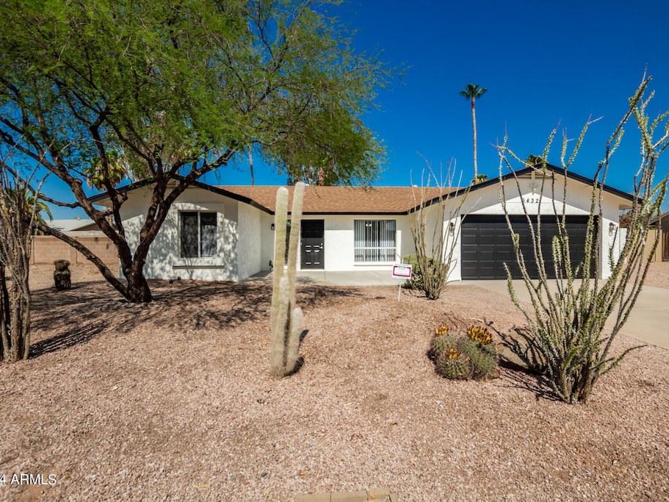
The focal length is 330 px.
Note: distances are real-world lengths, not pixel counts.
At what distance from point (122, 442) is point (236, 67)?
19.9 feet

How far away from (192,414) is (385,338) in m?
2.82

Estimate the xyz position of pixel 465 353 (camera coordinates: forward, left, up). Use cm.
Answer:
(405, -162, -127)

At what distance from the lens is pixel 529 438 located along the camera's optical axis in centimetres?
284

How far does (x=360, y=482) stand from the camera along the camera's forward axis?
2.47m

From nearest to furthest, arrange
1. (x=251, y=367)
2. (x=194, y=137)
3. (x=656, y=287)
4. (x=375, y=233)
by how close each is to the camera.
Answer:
(x=251, y=367) → (x=194, y=137) → (x=656, y=287) → (x=375, y=233)

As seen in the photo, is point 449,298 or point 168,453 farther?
point 449,298

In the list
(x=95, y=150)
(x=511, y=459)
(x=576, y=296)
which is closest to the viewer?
(x=511, y=459)

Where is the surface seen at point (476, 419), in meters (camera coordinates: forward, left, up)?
(3.15, -1.38, -1.62)

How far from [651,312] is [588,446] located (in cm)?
668

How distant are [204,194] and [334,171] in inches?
243

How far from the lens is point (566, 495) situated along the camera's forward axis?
2246mm

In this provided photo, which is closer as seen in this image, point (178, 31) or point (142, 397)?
point (142, 397)

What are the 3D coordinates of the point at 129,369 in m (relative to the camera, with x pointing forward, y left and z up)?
(4.38, 2.58, -1.50)

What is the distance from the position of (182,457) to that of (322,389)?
1.53 meters

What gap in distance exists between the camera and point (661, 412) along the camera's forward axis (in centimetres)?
313

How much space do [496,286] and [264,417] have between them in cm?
1005

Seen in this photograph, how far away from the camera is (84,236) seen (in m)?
26.3

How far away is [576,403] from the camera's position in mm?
3298

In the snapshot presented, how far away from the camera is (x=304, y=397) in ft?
12.0

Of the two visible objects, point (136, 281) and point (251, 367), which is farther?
point (136, 281)

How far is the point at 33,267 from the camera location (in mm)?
18138

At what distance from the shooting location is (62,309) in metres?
7.47
